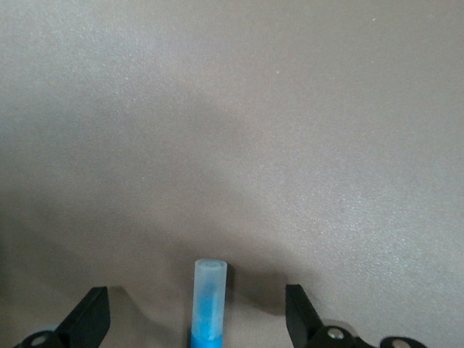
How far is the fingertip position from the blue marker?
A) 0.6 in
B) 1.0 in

B) 1.0 in

